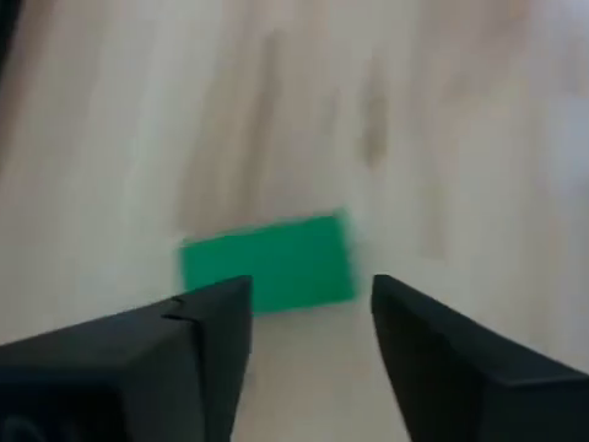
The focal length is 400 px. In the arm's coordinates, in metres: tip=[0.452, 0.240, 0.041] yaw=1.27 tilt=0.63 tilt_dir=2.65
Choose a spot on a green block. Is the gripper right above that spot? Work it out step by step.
Green block: pixel (291, 253)
Spot straight below the gripper: (297, 302)
Error right in the picture: about -0.003 m
Error up in the picture: about 0.017 m
Picture right, in the arm's axes = (cos(yaw), sin(yaw)) = (cos(1.27), sin(1.27)) = (0.296, 0.955)
Picture up, in the arm's axes = (-sin(yaw), cos(yaw)) = (-0.955, 0.296)
Move = error right * picture right + error up * picture up = -0.003 * (0.296, 0.955) + 0.017 * (-0.955, 0.296) = (-0.017, 0.002) m
New position = tip + move = (0.452, 0.240) + (-0.017, 0.002) = (0.435, 0.242) m
Length of the move = sqrt((-0.017)^2 + 0.002^2) = 0.017 m
Lined up (within 0.02 m)? 0.017 < 0.02, so yes
